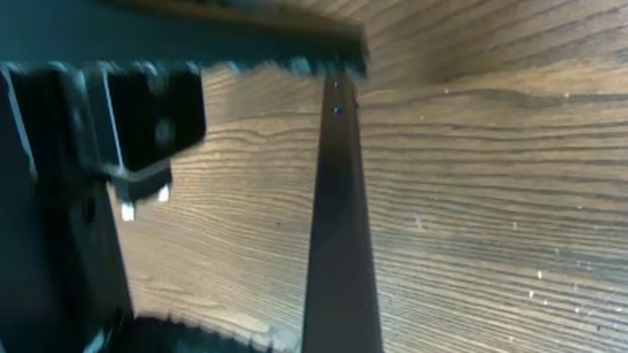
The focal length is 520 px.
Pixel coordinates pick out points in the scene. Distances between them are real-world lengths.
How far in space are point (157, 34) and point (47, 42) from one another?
0.050ft

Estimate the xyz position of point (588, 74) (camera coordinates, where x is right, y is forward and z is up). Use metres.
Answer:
(0.097, 0.178, 0.036)

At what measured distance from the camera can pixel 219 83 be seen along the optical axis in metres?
0.39

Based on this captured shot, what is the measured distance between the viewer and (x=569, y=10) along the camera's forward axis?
17.9 centimetres

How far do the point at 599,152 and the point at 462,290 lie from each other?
98mm

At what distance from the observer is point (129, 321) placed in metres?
0.17

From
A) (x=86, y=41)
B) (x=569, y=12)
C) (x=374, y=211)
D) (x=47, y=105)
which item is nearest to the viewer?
(x=86, y=41)

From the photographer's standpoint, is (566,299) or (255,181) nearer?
(566,299)

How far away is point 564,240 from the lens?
19.8 cm

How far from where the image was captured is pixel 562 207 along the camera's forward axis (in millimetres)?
196

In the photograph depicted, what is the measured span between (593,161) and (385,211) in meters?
0.12

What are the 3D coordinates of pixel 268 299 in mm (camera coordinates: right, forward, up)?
(-35, 411, -96)

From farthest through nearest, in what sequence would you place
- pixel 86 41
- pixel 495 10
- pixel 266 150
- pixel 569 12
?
pixel 266 150
pixel 495 10
pixel 569 12
pixel 86 41

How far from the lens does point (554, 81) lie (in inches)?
7.40

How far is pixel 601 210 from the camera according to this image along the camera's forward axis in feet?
0.60

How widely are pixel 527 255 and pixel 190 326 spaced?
5.42 inches

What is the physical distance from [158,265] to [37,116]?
0.49m

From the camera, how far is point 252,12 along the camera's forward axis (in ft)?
0.30

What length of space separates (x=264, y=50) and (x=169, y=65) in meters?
0.01

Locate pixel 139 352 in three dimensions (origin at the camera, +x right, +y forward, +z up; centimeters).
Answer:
(-5.2, 15.9, -5.3)

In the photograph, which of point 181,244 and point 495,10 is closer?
point 495,10

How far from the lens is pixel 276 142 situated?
0.35m

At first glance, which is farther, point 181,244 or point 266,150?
point 181,244
